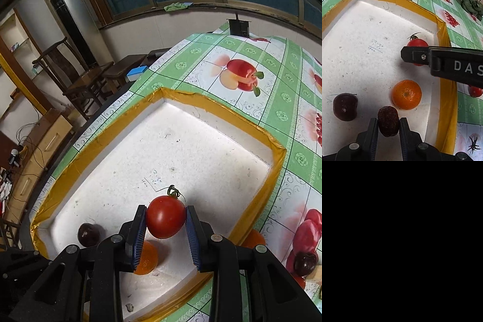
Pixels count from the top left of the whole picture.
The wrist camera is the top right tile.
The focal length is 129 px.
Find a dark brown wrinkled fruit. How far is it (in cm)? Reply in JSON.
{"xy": [388, 123], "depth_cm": 11.0}
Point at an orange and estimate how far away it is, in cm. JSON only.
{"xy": [406, 94], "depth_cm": 14.3}
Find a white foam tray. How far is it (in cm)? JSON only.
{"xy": [361, 39], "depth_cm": 18.4}
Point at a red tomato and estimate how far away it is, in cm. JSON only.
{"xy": [475, 91], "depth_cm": 20.9}
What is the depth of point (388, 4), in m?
0.216
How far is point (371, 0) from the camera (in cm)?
21.4
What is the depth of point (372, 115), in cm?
14.9
